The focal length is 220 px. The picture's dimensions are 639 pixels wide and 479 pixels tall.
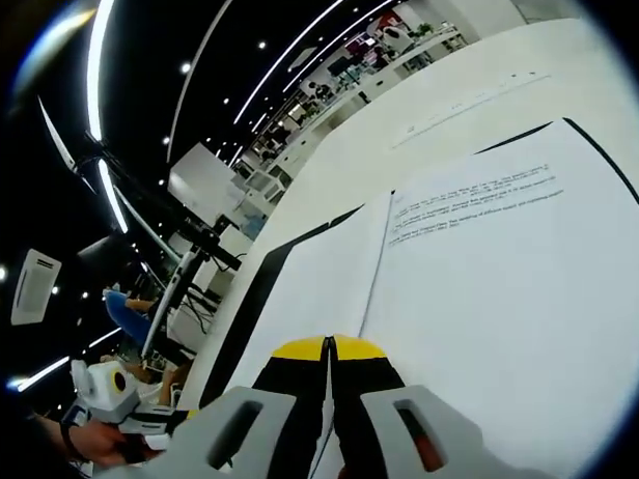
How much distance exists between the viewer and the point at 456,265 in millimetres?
107

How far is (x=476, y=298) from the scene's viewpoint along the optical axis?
86mm

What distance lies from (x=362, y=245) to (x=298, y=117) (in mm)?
5569

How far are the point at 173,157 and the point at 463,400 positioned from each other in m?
5.353

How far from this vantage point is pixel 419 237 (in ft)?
0.475

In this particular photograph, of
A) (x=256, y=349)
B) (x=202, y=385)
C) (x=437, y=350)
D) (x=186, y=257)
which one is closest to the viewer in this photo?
(x=437, y=350)

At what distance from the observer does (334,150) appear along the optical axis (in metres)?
0.594

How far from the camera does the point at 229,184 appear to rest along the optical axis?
164.54 inches

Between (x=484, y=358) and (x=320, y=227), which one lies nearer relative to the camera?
(x=484, y=358)

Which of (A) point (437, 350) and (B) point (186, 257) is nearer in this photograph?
(A) point (437, 350)

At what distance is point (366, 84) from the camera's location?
1708 mm

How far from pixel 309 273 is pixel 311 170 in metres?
0.476

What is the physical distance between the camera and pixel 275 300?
0.884ft

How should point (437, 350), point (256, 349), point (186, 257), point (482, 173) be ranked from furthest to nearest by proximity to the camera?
point (186, 257)
point (256, 349)
point (482, 173)
point (437, 350)

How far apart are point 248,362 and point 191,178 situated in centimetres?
464.2

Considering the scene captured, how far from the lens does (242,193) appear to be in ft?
13.260

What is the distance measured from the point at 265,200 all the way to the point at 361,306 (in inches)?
133.99

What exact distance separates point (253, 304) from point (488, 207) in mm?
328

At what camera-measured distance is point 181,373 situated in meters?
1.008

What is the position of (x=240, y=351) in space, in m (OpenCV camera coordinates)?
(-0.109, 0.153, 0.257)

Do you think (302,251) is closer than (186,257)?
Yes

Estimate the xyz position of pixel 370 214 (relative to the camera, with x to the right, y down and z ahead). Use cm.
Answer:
(5.3, -2.6, 22.1)

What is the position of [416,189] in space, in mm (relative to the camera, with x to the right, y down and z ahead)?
(88, -46, 183)
